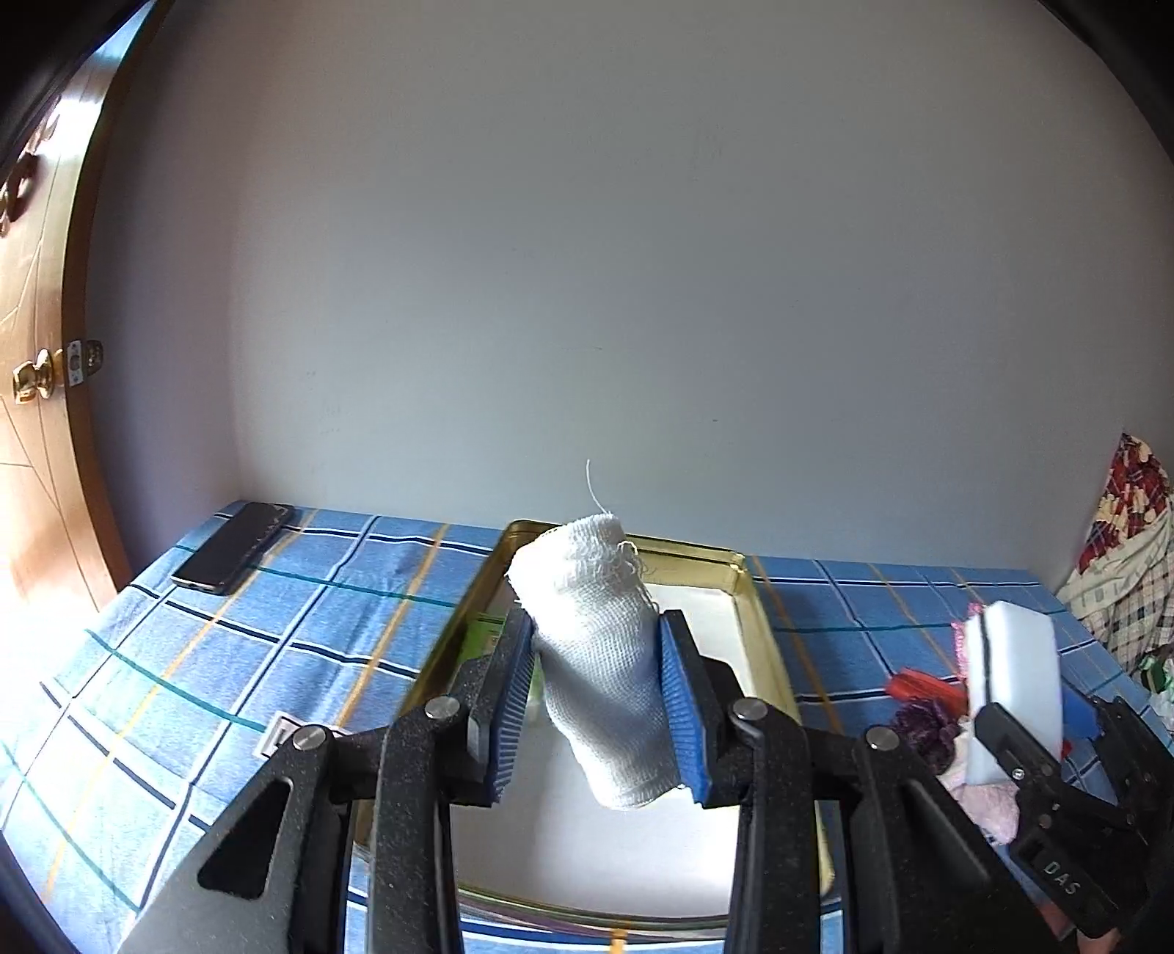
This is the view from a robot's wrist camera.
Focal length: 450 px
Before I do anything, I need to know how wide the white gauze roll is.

0.03 m.

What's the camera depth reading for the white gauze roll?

0.11 m.

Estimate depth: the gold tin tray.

0.37 m.

